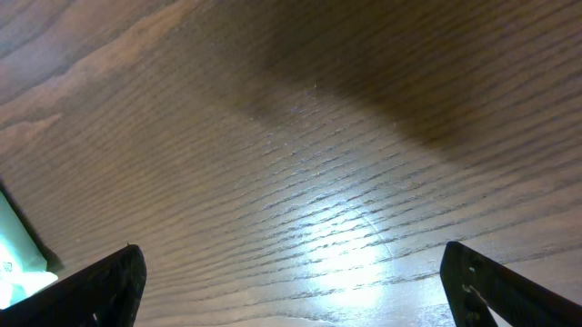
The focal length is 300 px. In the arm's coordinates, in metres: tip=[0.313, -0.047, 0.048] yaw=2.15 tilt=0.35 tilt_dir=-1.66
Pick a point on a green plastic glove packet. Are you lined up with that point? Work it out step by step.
Green plastic glove packet: pixel (25, 277)
Going straight down, the gripper lands at: (321, 205)
Error right in the picture: about -0.217 m
Error up in the picture: about -0.076 m
Picture right, in the arm's axes = (cos(yaw), sin(yaw)) = (cos(2.15), sin(2.15)) = (-0.547, 0.837)
Picture up, in the arm's axes = (-sin(yaw), cos(yaw)) = (-0.837, -0.547)
Move = error right * picture right + error up * picture up = -0.217 * (-0.547, 0.837) + (-0.076) * (-0.837, -0.547) = (0.182, -0.140) m
Goal = tip + move = (0.313, -0.047) + (0.182, -0.140) = (0.495, -0.187) m
Distance to move = sqrt(0.182^2 + (-0.140)^2) = 0.230 m
Lined up (within 0.02 m)? 0.230 >= 0.02, so no
